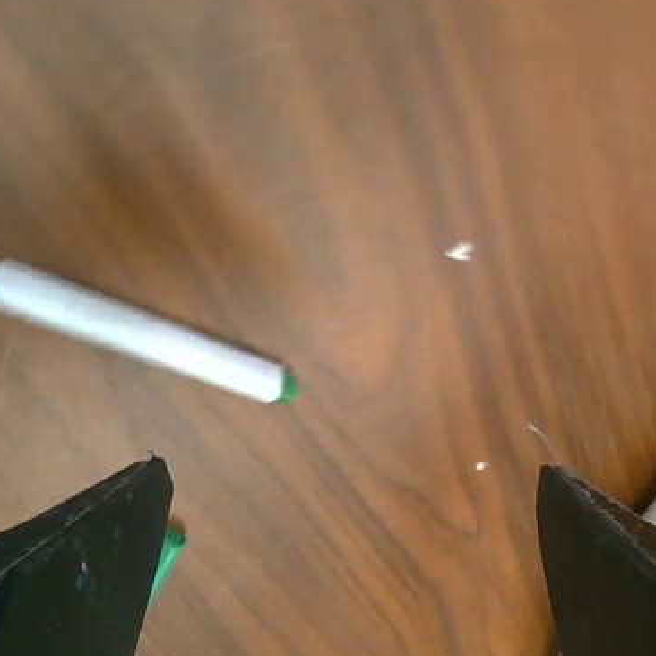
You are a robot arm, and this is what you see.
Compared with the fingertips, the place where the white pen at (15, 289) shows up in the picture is higher.
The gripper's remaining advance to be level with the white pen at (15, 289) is 62 mm.
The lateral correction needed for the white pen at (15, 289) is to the left.
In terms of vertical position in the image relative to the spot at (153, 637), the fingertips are further up.
